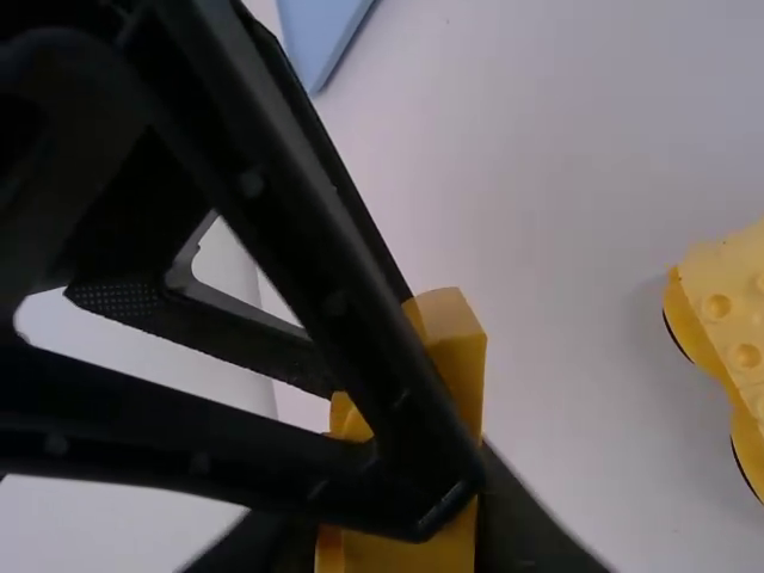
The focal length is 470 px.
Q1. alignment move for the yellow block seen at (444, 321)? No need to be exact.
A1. Right 8 millimeters, up 36 millimeters.

